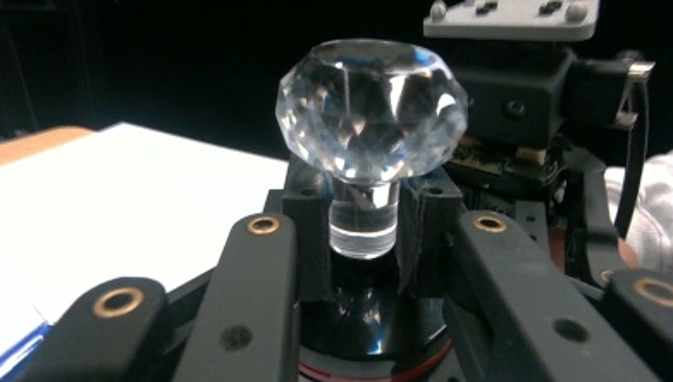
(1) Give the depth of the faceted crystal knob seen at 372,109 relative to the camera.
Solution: ~8.1 cm.
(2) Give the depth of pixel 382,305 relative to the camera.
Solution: ~9.9 cm.
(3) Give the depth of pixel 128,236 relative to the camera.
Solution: ~30.6 cm.
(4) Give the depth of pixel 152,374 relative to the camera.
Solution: ~5.7 cm.
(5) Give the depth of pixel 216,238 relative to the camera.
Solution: ~32.1 cm.
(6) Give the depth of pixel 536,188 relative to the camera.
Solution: ~13.9 cm.
